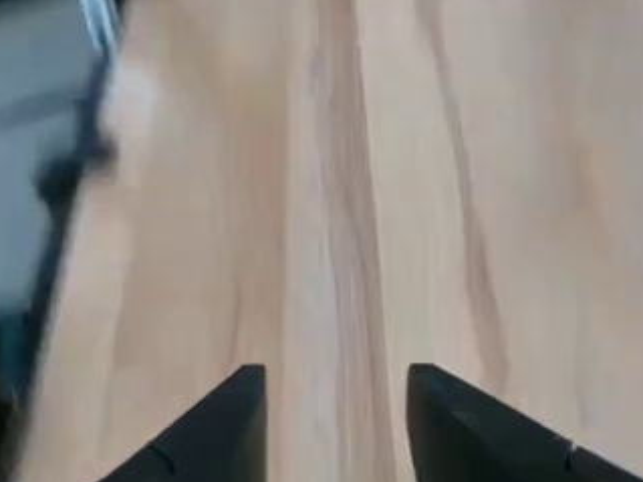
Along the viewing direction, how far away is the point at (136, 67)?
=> 46 cm
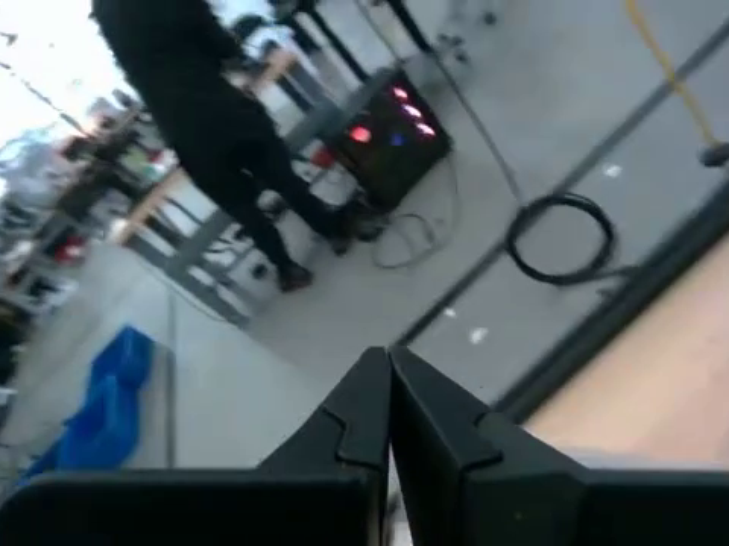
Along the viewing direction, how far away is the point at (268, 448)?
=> 193 cm
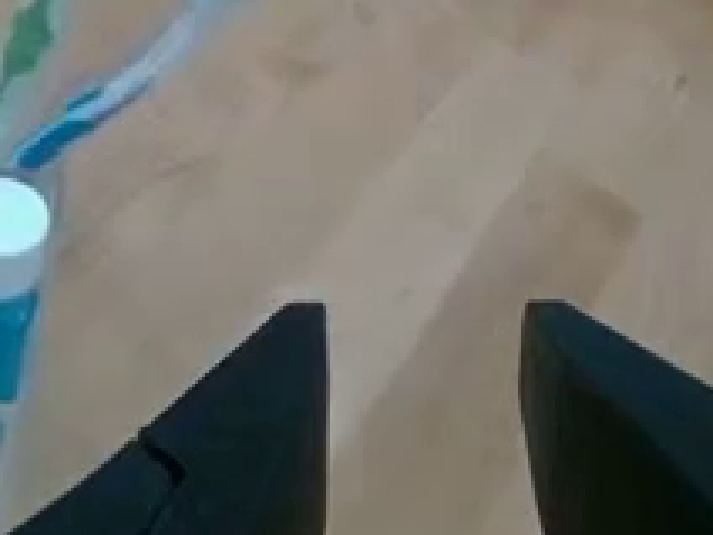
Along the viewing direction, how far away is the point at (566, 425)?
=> 9 cm
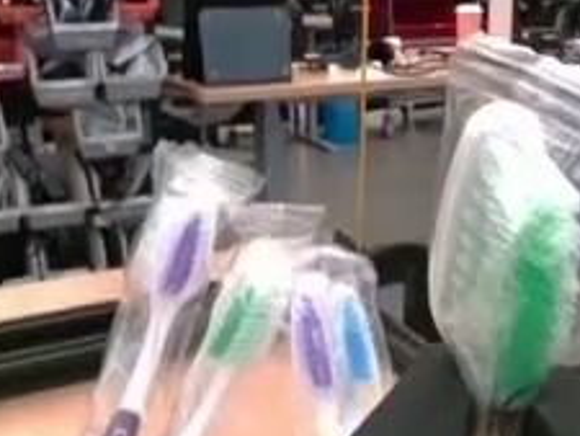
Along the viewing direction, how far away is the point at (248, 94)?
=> 211 cm
